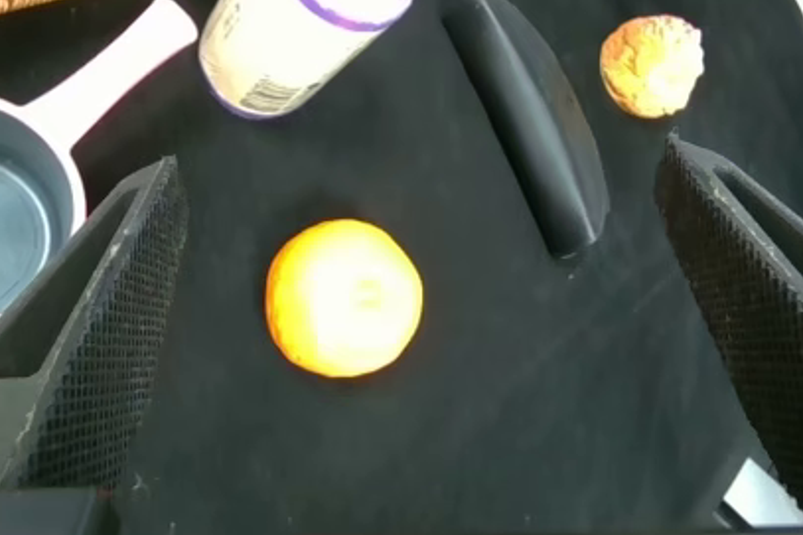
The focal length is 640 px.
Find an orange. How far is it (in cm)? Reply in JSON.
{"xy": [342, 297], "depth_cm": 28.4}
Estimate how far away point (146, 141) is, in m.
0.301
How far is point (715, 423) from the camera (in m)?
0.453
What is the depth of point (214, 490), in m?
0.277
